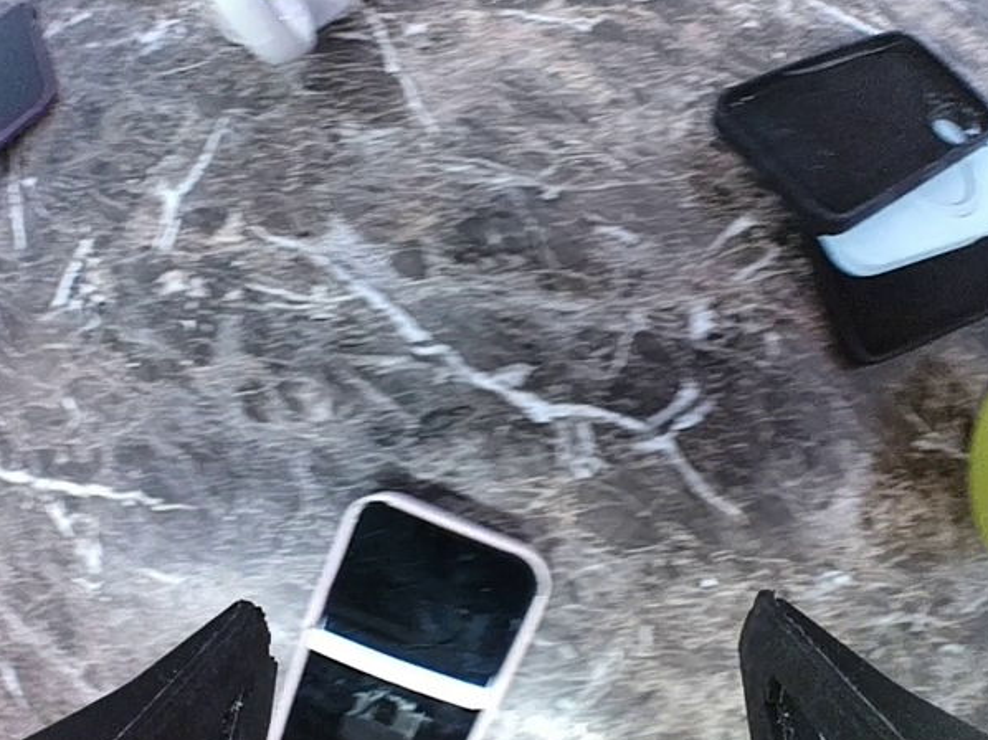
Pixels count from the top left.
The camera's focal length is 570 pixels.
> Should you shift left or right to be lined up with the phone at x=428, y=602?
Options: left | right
left
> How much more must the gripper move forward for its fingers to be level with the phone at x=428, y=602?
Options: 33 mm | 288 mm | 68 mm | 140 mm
68 mm
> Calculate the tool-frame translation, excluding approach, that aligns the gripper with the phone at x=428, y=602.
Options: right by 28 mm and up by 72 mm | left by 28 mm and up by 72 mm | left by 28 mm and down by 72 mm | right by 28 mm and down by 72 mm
left by 28 mm and down by 72 mm
